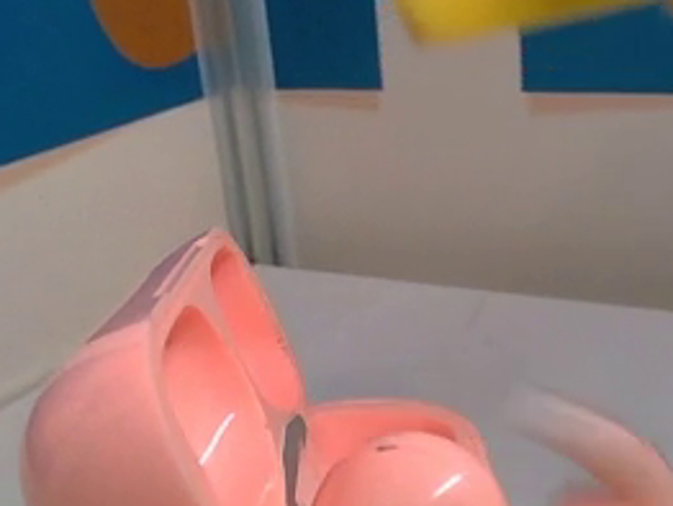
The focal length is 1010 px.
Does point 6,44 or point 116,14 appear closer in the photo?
point 6,44

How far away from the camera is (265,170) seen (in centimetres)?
82.7

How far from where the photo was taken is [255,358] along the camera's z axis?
0.100 meters

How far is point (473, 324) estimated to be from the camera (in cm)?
65.2

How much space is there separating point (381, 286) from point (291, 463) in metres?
0.652

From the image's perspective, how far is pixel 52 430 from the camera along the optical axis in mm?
63

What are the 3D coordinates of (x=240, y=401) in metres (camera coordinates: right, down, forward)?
(-0.008, 0.012, 0.082)

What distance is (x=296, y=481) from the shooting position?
81mm

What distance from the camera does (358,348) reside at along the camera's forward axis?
0.637 m

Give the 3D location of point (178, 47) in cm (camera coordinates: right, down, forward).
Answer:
(-11.7, -15.2, 78.0)

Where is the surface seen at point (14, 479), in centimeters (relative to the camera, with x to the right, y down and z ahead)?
(-16.8, 11.8, 52.6)

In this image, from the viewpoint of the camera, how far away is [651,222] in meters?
0.682

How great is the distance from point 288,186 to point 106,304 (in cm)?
18.9

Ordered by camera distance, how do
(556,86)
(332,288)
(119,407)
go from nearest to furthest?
(119,407) → (556,86) → (332,288)

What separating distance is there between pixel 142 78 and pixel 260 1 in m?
0.114

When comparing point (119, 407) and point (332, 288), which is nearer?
point (119, 407)

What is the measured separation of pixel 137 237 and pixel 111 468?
0.708 m

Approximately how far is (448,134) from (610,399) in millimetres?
276

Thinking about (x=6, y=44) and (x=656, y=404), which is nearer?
(x=656, y=404)

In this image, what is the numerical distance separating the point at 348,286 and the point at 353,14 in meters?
0.200

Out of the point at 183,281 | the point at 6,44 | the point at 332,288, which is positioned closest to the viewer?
the point at 183,281

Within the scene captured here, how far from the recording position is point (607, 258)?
2.318ft

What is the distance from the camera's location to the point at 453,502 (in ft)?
0.221
